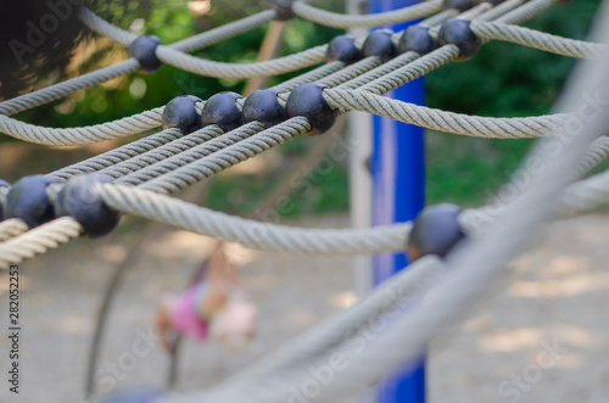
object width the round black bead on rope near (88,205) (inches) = 3
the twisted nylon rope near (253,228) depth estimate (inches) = 45
